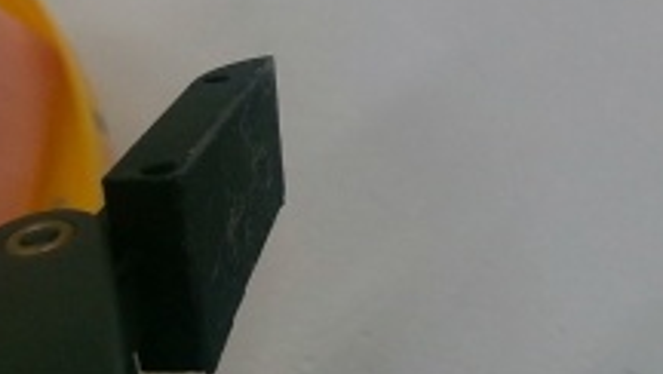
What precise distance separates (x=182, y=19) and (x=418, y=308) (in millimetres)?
123

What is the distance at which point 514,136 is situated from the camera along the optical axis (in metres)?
0.210

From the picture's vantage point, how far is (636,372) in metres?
0.181

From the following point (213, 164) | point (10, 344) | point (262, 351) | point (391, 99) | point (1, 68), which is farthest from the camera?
point (391, 99)

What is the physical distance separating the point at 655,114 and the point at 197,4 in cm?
16.1

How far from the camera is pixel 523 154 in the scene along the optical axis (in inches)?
8.18

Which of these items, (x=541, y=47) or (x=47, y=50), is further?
(x=541, y=47)

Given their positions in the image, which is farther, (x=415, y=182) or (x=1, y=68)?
(x=415, y=182)

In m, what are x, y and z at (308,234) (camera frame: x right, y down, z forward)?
(-0.006, 0.013, 0.199)

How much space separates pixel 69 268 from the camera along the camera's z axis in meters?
0.075

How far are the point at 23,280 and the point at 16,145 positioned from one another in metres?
0.092

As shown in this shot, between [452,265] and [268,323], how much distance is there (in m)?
0.054

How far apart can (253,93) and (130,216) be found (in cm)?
2.9

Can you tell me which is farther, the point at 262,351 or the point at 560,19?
the point at 560,19

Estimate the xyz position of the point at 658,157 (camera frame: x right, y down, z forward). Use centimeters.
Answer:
(10.8, -0.9, 20.7)

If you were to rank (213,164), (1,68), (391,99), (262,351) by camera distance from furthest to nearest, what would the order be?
(391,99), (262,351), (1,68), (213,164)

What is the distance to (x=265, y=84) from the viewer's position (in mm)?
108

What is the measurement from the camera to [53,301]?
7.0cm

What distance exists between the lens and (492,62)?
0.726ft

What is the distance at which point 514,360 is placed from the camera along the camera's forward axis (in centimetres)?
18.4

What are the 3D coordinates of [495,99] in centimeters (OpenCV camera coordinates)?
(5.5, -2.9, 21.6)

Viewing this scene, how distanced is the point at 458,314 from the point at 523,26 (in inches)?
4.16

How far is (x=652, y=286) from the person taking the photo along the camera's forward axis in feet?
0.625
